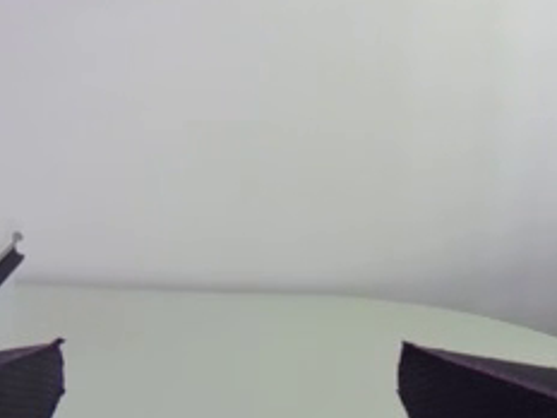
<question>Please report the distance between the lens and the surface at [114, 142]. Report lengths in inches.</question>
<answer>29.2 inches from the camera.</answer>
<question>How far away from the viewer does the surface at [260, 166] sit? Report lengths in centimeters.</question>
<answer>Depth: 77.1 centimeters.</answer>
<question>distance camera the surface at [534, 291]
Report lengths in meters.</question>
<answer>Its depth is about 0.869 meters.</answer>
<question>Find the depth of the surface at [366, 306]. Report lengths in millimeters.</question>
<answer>Close to 772 millimeters.</answer>
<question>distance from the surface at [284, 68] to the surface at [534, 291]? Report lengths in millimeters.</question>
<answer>Roughly 565 millimeters.</answer>
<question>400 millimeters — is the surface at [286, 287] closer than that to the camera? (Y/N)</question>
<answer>N</answer>
